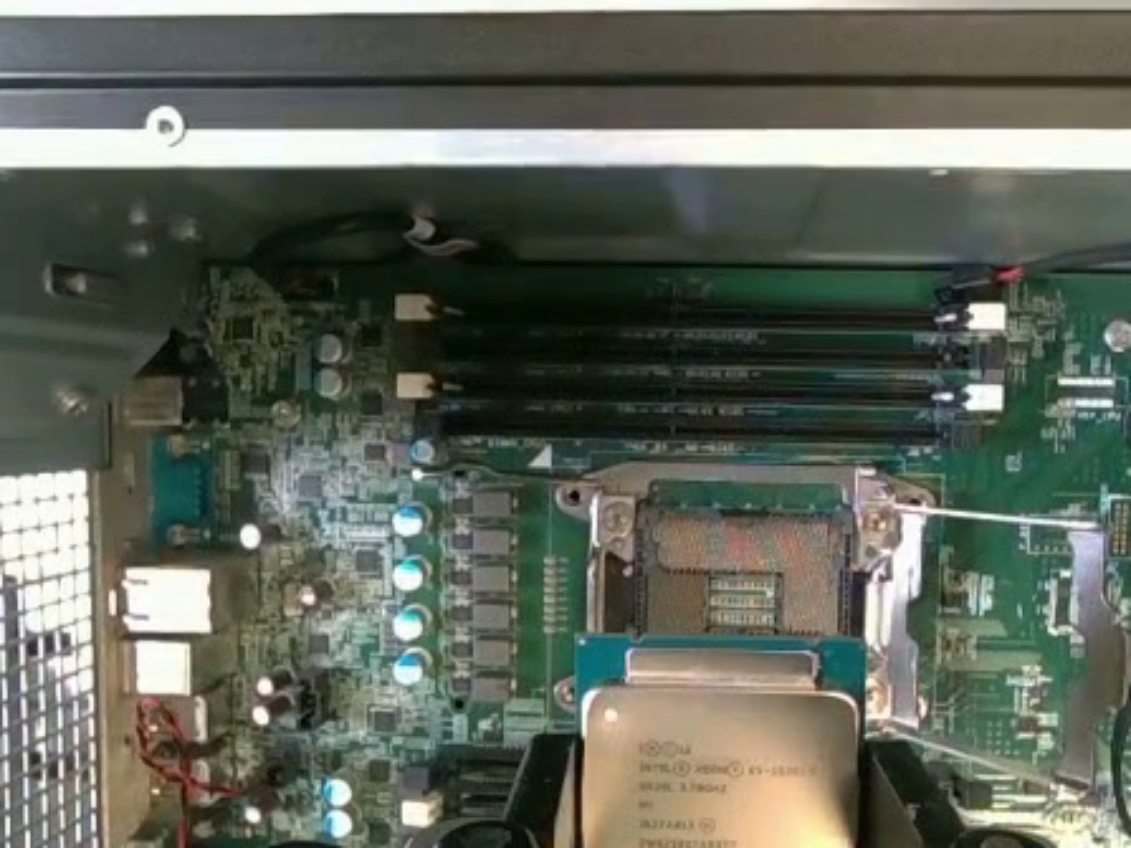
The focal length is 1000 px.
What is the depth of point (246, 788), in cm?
28.8
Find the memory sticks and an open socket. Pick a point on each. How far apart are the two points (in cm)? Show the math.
Memory sticks: at (697, 360), depth ~ 27.4 cm
Open socket: at (729, 575), depth ~ 27.4 cm
Gap in the image plane ~ 6.0 cm
Depth gap = 27.4 - 27.4 = 0.0 cm
Straight-line distance = sqrt(gap in the image plane**2 + depth gap**2) = sqrt(6.0**2 + 0.0**2) = 6.0 cm
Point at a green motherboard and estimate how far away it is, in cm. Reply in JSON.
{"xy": [304, 459], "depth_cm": 28.7}
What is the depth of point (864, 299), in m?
0.272
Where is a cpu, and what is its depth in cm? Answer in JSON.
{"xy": [717, 791], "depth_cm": 14.0}
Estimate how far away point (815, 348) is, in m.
0.271
